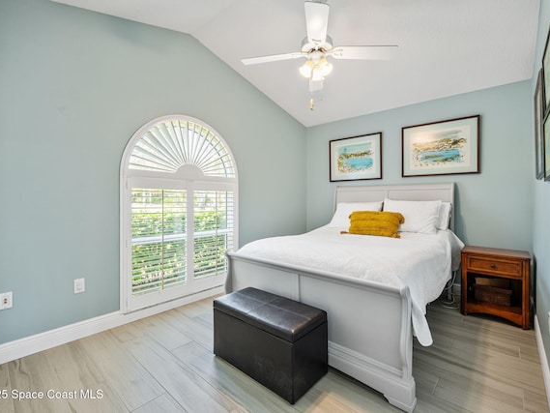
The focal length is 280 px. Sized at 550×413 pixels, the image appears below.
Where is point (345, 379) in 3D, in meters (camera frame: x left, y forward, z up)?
(-0.46, 1.80, -1.13)

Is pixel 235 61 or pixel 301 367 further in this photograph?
pixel 235 61

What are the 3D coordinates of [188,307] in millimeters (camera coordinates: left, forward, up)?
(942, 3036, -1095)

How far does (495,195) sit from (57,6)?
455 centimetres

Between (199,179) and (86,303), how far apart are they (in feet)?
5.17

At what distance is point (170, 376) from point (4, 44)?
265cm

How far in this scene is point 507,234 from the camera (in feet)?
9.74

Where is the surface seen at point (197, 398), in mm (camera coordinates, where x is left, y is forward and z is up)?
(459, 1662, -1148)

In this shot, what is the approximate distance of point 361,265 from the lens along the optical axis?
1780 millimetres

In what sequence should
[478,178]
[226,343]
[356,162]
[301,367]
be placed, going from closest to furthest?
[301,367] → [226,343] → [478,178] → [356,162]

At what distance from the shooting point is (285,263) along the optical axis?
215 cm

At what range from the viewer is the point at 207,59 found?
3307mm

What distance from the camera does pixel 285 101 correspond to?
4.06 meters

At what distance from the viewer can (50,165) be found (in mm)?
2257

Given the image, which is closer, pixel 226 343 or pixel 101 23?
pixel 226 343

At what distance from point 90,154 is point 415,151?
3.64 m

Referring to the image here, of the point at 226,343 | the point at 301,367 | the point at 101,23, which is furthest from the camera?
the point at 101,23

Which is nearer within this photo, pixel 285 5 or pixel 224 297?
pixel 224 297

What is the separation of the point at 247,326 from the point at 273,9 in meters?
2.78

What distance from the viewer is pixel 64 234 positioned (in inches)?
92.0

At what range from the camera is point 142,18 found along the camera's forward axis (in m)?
2.69

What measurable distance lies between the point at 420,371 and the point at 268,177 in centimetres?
288

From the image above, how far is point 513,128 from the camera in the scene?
2.92 metres
